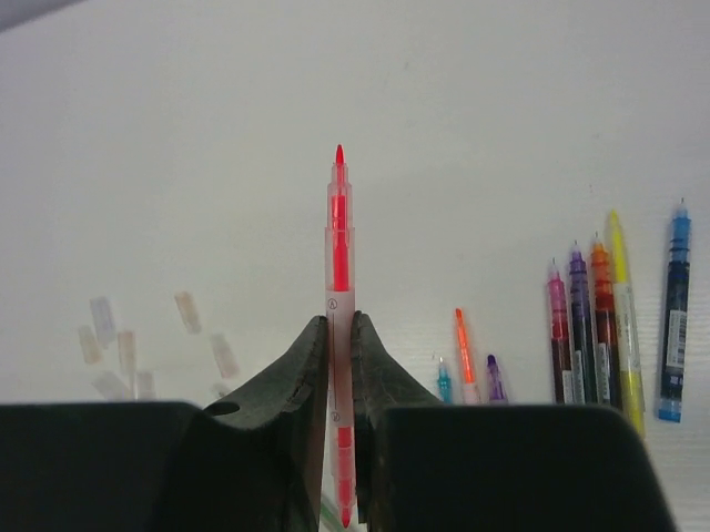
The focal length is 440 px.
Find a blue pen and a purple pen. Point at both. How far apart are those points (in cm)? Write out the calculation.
Blue pen: pixel (679, 266), depth ≈ 23.7 cm
Purple pen: pixel (496, 390), depth ≈ 25.2 cm
Difference across the image ≈ 12.0 cm
Depth difference = 25.2 - 23.7 = 1.5 cm
Distance = √(difference across the image² + depth difference²) = √(12.0² + 1.5²) = 12.1 cm
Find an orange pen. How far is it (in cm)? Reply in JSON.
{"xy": [469, 360], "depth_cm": 26.3}
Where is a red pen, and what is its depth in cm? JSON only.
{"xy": [338, 232], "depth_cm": 13.8}
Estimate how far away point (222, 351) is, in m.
0.324
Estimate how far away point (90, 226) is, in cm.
40.2
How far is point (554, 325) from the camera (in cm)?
25.2
